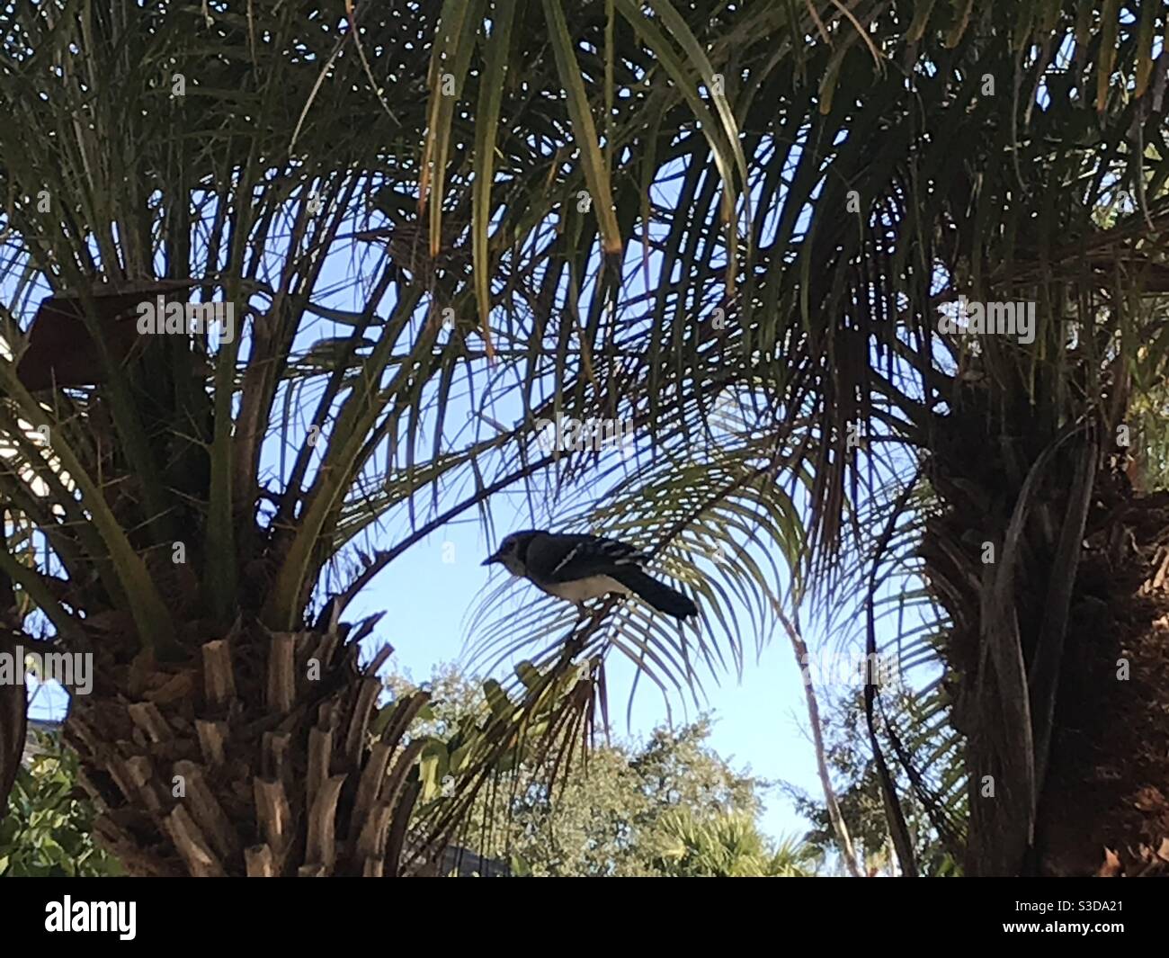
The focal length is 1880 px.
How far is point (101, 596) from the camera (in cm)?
187.1
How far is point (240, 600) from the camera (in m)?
1.859
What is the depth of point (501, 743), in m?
2.331
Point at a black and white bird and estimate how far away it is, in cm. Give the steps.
Pixel: (585, 569)
Edges: (499, 546), (696, 607)
Span in pixels = √((696 - 499)² + (607 - 546)²) = 206 px
True span ≈ 24.0 cm
Distance from the camera = focal length × true span / span in pixels = 1880 × 24.0 / 206 = 219.0 cm
